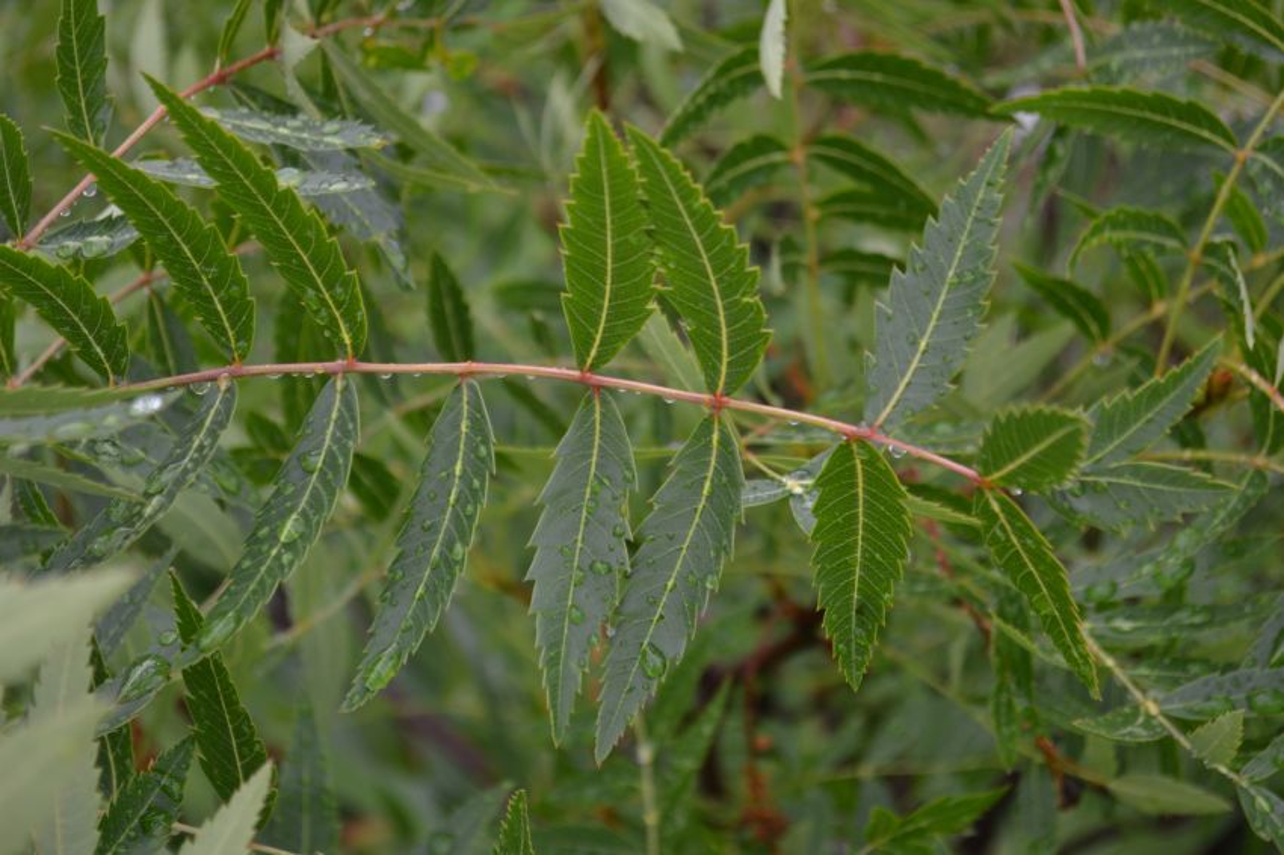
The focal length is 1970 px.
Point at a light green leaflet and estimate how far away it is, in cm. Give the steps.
Position in the image: (580, 547)
Endpoints: (553, 740), (601, 393)
Size in the image = sqrt((601 - 553)^2 + (740 - 393)^2) = 350 px
Physical size ≈ 7.2 cm
Depth = focal length * physical size / size in the image = 1970 * 7.2 / 350 = 40.5 cm
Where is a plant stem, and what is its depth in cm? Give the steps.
Position in the image: (567, 378)
Endpoints: (126, 384), (984, 481)
Size in the image = sqrt((984 - 126)^2 + (481 - 384)^2) = 863 px
Physical size ≈ 18.2 cm
Depth = focal length * physical size / size in the image = 1970 * 18.2 / 863 = 41.5 cm
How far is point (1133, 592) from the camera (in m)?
0.46
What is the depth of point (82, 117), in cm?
43.6
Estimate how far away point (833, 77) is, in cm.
55.4
